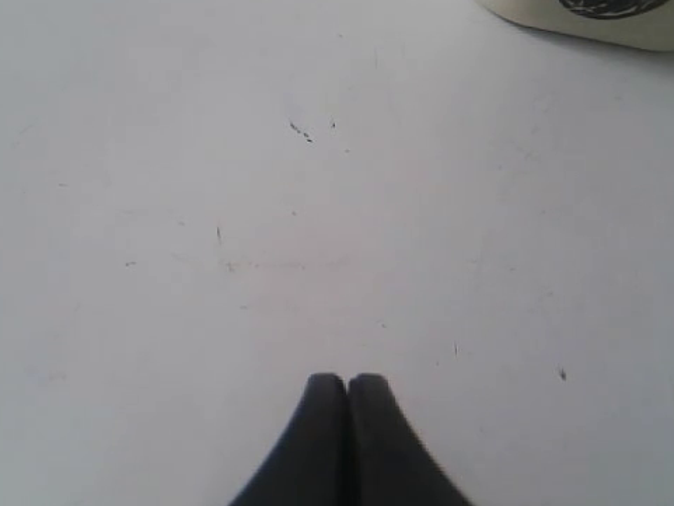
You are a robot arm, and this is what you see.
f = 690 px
what is distance of point (372,84) to the camera
(Unit: millimeters) Number only.
381
In this picture, how far from the camera is point (544,115)? (Unit: millimeters) Number only.
394
How far does the camera sit from point (517,143)? (Unit: millimeters) Number only.
374
which one is more distant point (556,355) or point (115,394)
point (556,355)
how far point (411,107) from point (83,180)
(Unit: millimeters) Number only.
175
What's the depth to point (83,180)? (Unit: millimeters) Number only.
301
Guess how far point (411,107) is from the lens. (Unit: millimeters) Number only.
375
how far away is point (556,355) from point (115,394)
(Unit: millimeters) Number only.
177
